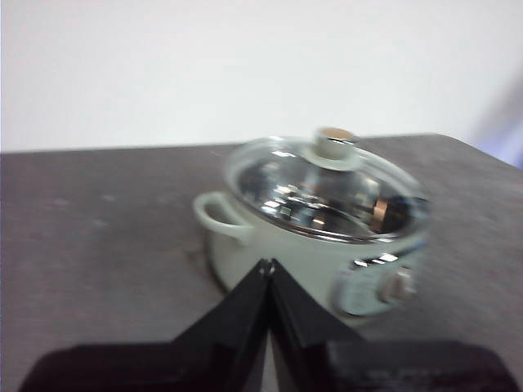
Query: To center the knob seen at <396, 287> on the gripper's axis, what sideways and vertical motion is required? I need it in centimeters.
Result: 12.4 centimeters to the right; 13.6 centimeters down
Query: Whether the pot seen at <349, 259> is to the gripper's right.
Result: yes
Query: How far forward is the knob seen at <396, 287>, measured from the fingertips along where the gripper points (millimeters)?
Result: 189 millimeters
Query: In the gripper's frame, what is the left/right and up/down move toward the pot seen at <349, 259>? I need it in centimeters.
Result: 7.3 centimeters to the right; 9.7 centimeters down
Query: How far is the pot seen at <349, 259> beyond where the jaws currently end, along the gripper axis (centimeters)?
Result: 17.7 centimeters
